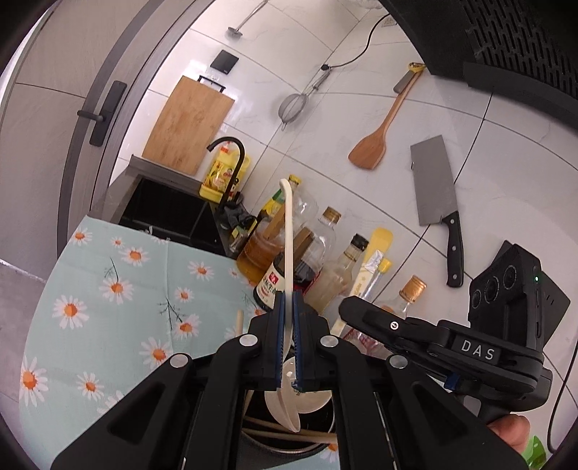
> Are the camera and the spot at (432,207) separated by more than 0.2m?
yes
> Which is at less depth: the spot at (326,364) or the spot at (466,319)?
the spot at (326,364)
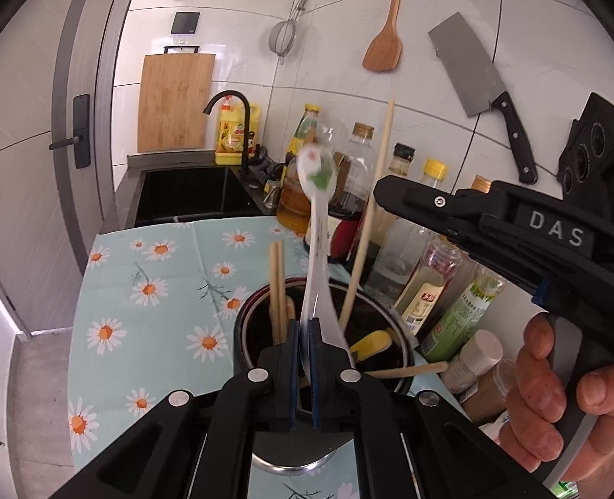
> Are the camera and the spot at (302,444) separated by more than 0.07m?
yes
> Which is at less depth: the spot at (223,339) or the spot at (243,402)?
the spot at (243,402)
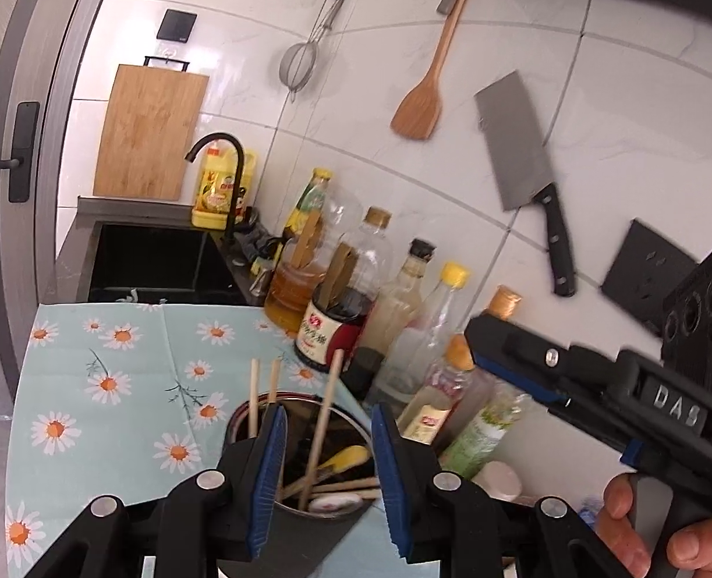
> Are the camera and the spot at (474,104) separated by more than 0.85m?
no
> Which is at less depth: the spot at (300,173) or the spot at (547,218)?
the spot at (547,218)
